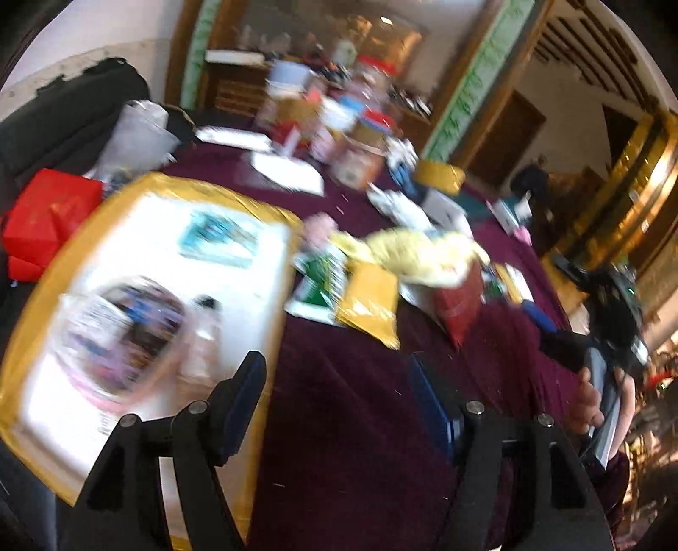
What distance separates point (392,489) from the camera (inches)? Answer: About 5.9 inches.
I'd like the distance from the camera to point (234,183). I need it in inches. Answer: About 12.5 inches.
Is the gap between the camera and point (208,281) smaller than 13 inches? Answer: Yes.
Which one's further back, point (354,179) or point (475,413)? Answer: Point (354,179).
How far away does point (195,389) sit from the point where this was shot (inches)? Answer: About 5.4 inches.
